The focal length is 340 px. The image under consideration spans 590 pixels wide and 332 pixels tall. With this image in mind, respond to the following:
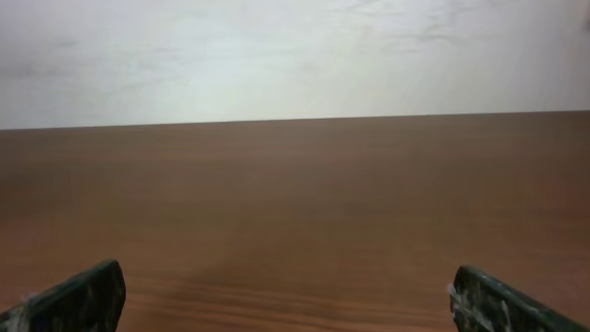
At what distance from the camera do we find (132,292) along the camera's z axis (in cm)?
31.8

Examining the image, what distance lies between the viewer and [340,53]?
564 mm

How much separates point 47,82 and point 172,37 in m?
0.30

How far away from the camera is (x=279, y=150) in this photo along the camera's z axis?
1.761 feet

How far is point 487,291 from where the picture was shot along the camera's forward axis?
81 millimetres

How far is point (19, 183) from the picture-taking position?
0.53 meters

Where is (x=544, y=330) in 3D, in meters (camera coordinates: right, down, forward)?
(0.047, 0.031, 0.064)

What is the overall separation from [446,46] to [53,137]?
0.76 m

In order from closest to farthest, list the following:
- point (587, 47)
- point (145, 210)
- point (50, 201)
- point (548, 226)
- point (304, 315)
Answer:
point (304, 315)
point (548, 226)
point (145, 210)
point (50, 201)
point (587, 47)

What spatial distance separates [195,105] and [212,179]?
0.23 m

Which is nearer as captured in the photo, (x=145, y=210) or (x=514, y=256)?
(x=514, y=256)

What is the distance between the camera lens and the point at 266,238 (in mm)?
364

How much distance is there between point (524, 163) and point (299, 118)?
0.36 meters

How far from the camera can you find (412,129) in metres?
0.55

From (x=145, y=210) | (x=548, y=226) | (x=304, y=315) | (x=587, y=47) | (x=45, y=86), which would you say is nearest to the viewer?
(x=304, y=315)

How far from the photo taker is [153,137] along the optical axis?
24.64 inches

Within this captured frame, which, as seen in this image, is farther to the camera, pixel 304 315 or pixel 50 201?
pixel 50 201

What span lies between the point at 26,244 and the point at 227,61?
399mm

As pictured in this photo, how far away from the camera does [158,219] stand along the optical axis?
16.23 inches

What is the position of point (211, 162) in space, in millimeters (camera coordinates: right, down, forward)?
(-129, -5, 524)

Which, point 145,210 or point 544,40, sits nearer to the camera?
point 145,210

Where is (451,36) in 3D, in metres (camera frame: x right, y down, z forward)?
(0.245, -0.203, 0.527)

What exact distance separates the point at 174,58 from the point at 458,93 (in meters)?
0.50
